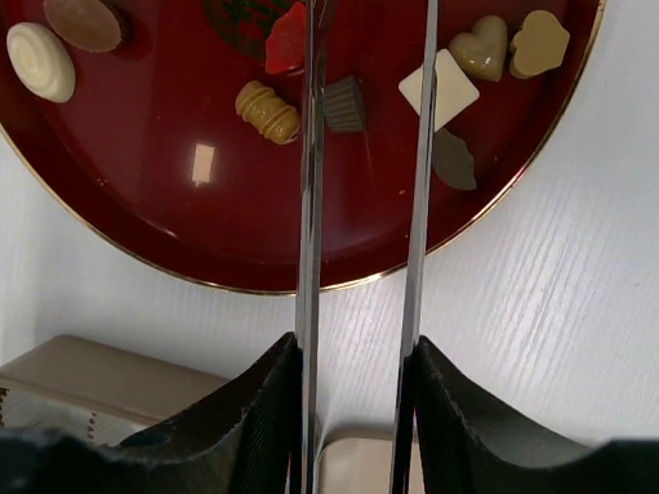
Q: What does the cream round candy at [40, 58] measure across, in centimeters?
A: 2.6 cm
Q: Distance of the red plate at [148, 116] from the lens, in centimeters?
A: The red plate at [148, 116] sits about 26.1 cm away.
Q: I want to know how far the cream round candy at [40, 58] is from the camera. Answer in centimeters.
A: The camera is 24.7 cm from the cream round candy at [40, 58].
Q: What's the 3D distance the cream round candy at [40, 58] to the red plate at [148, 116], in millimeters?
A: 56 mm or so.
